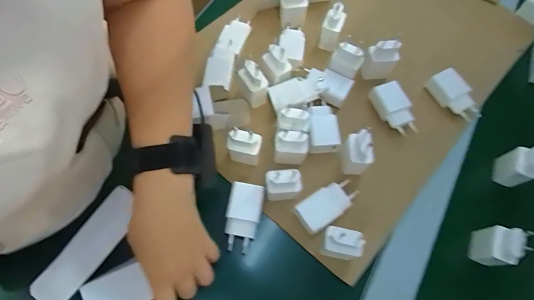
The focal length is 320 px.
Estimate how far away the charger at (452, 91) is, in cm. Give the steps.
Endpoints: (434, 74), (474, 118)
True size ≈ 8.5 cm
Size in the image = √((474 - 434)² + (118 - 74)²) = 59 px
Depth = focal length × true size / size in the image = 320 × 8.5 / 59 = 46.1 cm
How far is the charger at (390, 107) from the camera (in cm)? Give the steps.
Endpoints: (384, 83), (416, 132)
True size ≈ 8.1 cm
Size in the image = √((416 - 384)² + (132 - 83)²) = 59 px
Depth = focal length × true size / size in the image = 320 × 8.1 / 59 = 43.9 cm
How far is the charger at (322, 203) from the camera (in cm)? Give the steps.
Endpoints: (305, 229), (358, 190)
True size ≈ 8.1 cm
Size in the image = √((358 - 305)² + (229 - 190)²) = 66 px
Depth = focal length × true size / size in the image = 320 × 8.1 / 66 = 39.3 cm
